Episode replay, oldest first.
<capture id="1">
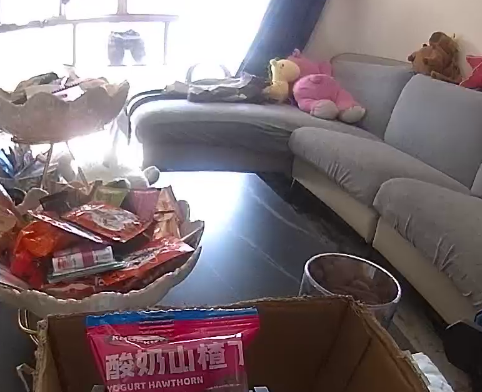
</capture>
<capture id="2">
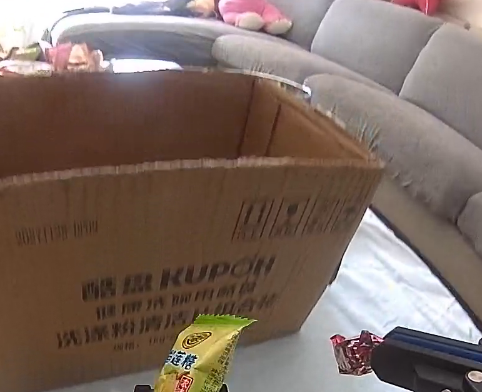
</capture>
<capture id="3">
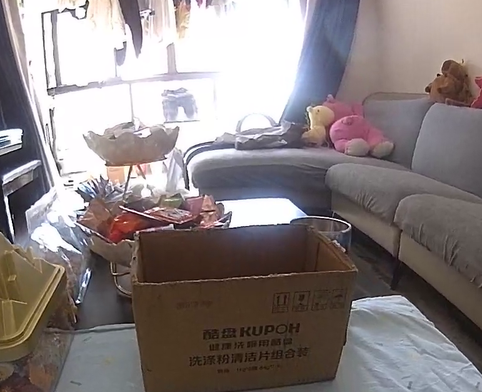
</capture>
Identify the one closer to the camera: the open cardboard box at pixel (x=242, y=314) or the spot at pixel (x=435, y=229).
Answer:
open cardboard box at pixel (x=242, y=314)
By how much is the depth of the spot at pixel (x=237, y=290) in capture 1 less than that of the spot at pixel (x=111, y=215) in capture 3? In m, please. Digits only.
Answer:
0.15
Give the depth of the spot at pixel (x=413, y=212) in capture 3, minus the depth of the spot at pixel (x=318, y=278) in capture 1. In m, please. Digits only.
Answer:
0.95
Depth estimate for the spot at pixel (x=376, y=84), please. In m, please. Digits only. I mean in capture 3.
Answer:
2.99
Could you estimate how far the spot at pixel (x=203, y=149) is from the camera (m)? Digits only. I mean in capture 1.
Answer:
1.85
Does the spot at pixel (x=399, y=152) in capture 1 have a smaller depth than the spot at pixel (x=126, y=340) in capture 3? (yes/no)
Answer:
no
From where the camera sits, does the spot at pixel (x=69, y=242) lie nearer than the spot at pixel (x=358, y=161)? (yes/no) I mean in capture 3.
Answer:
yes
